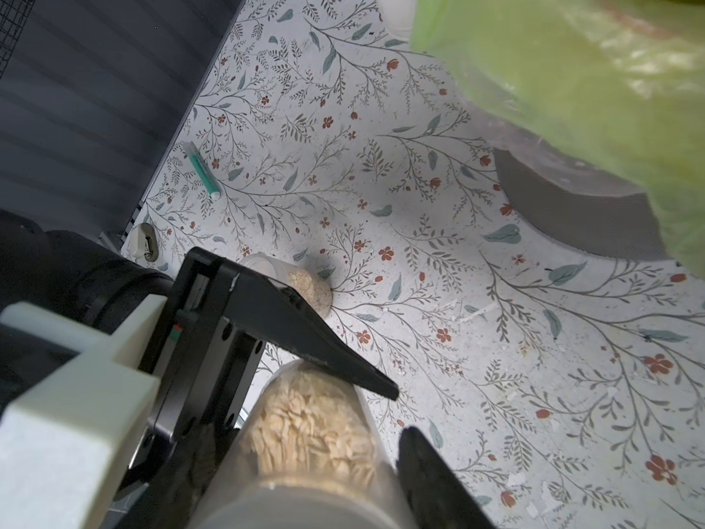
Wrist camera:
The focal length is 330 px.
> i need the depth for the bin bag at column 613, row 102
(Unit: metres)
The depth of the bin bag at column 613, row 102 is 0.097 meters.
> From the camera's point of view, is the point at column 126, row 159 more than 0.2 meters away? (Y/N)
Y.
> depth from camera for the point at column 195, row 483
(Unit: metres)
From the lens, the point at column 195, row 483 is about 0.077 meters away.
